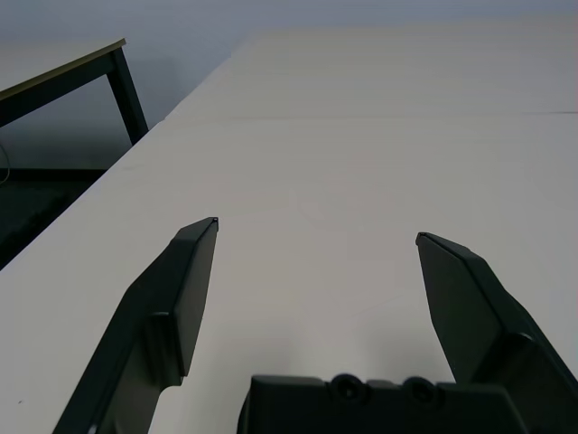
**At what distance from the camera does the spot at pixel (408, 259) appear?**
The depth is 21.9 cm.

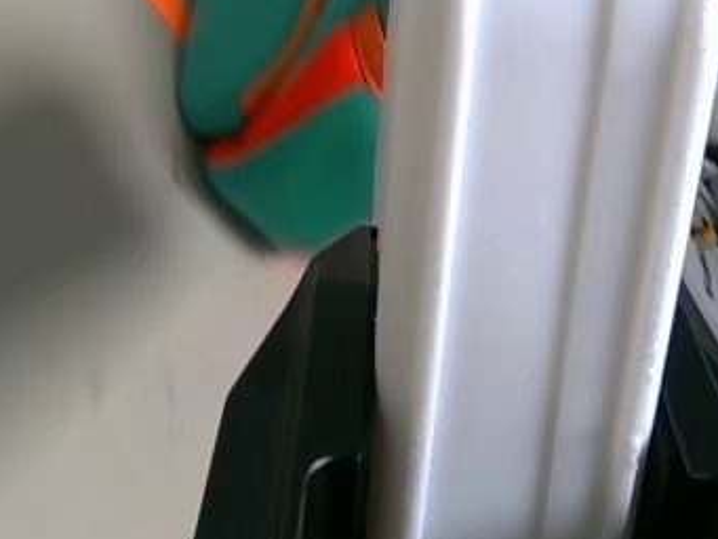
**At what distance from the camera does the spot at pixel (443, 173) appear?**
The depth is 7.5 cm.

